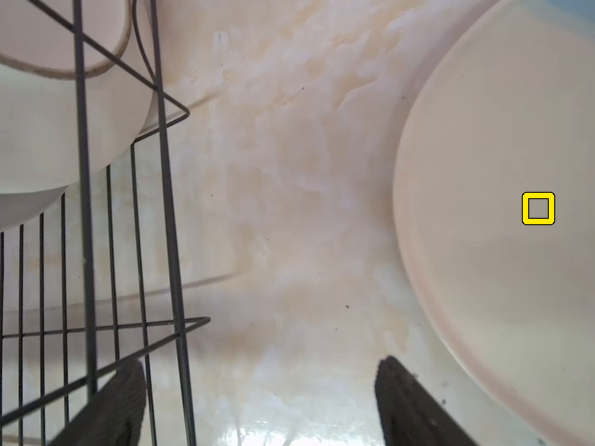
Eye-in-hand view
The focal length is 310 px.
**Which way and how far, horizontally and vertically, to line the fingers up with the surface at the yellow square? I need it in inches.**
You point straight at the surface at the yellow square after moving 5.1 in right and 0.8 in up.

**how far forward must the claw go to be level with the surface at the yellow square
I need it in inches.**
Looking down the gripper's axis, the fingertips are behind the surface at the yellow square by 2.4 in.

